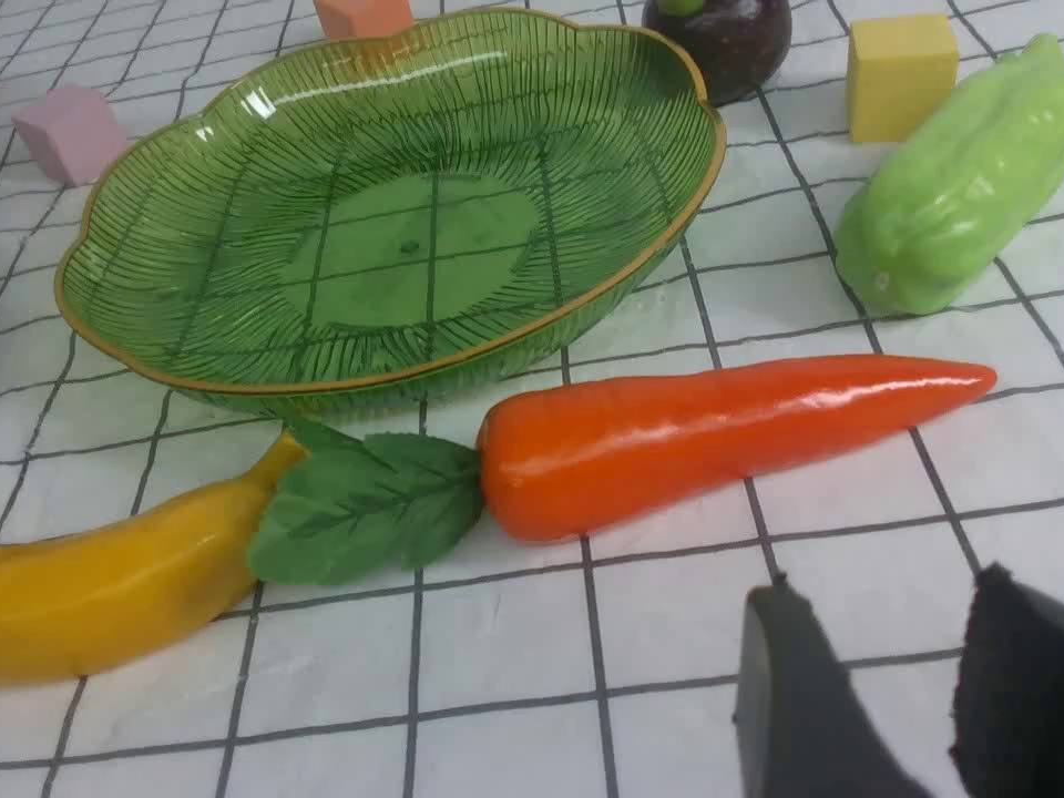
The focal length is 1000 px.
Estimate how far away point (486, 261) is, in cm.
39.2
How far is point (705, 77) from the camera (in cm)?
42.3
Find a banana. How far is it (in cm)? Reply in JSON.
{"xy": [41, 611], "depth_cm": 26.4}
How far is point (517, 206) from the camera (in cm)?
41.6
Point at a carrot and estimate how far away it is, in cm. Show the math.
Position in the image: (607, 447)
Edge pixels: (481, 480), (977, 365)
Apparent size = √((977 − 481)² + (480 − 365)²) = 509 px
Physical size ≈ 14.2 cm
Depth = focal length × physical size ÷ apparent size = 1000 × 14.2 ÷ 509 = 27.9 cm
